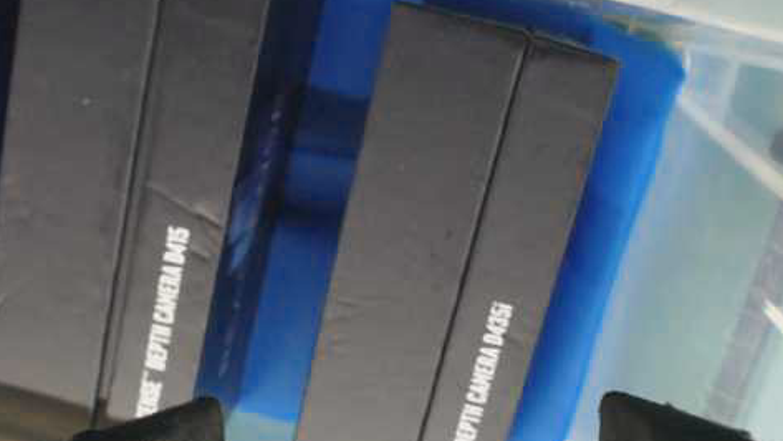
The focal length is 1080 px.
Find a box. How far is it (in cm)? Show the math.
Location: (426, 159)
Edge pixels: (331, 280), (452, 310)
Size in the image = sqrt((452 - 331)^2 + (310 - 280)^2) = 125 px
Real size: about 2.9 cm
Distance = focal length * real size / size in the image = 1080 * 2.9 / 125 = 25.1 cm
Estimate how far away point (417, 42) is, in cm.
23.4
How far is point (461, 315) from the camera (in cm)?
25.4
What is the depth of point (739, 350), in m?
0.22
